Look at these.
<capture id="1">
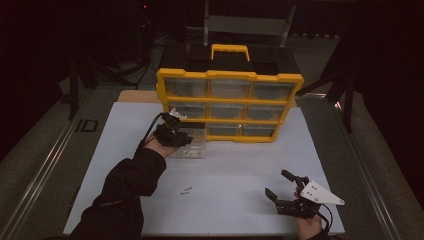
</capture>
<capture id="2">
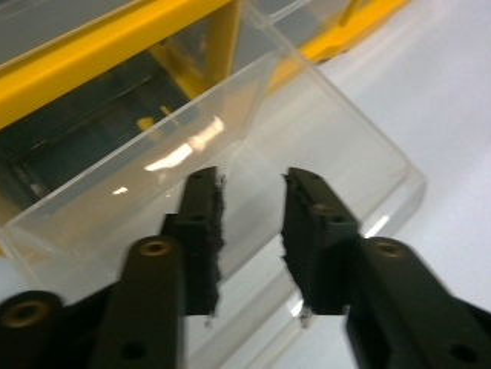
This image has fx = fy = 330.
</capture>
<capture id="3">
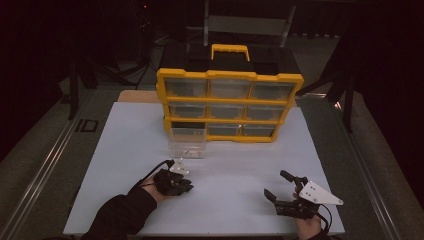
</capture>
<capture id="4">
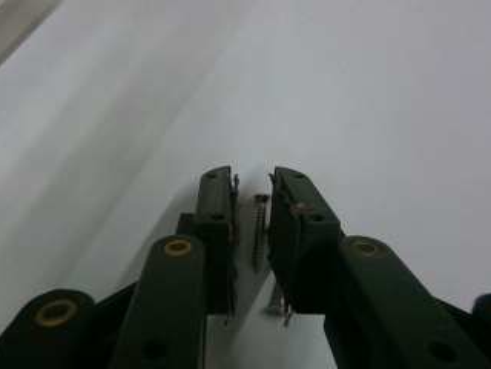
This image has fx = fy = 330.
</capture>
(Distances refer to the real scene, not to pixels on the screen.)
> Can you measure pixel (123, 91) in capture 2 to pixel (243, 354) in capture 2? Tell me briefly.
6.6 inches
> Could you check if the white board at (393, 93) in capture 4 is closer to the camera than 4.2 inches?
no
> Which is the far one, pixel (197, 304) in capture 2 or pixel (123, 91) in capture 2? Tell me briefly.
Pixel (123, 91) in capture 2, by depth.
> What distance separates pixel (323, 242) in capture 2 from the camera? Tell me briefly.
The camera is 3.1 inches from pixel (323, 242) in capture 2.
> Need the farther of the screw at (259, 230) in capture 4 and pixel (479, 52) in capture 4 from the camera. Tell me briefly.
Pixel (479, 52) in capture 4 is the farther one.
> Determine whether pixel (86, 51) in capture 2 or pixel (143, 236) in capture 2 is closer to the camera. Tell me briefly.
Pixel (86, 51) in capture 2 is closer to the camera.
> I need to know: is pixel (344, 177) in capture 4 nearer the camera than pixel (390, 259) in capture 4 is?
no
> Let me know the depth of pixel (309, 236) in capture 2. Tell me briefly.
Looks like 3.3 inches.
